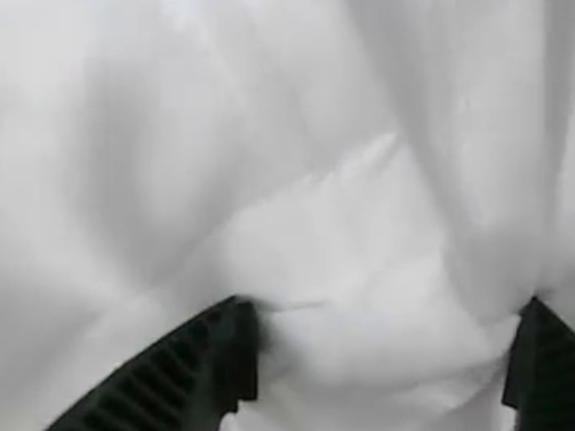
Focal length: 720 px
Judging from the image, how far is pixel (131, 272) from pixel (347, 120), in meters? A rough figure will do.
roughly 0.05m
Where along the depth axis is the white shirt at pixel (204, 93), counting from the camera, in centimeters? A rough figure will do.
Roughly 12cm.
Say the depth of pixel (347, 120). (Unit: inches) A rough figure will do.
Looks like 4in.
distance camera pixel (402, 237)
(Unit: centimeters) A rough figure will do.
Roughly 11cm.
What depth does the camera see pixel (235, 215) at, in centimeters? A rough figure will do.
The depth is 12cm.
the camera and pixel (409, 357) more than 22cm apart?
no
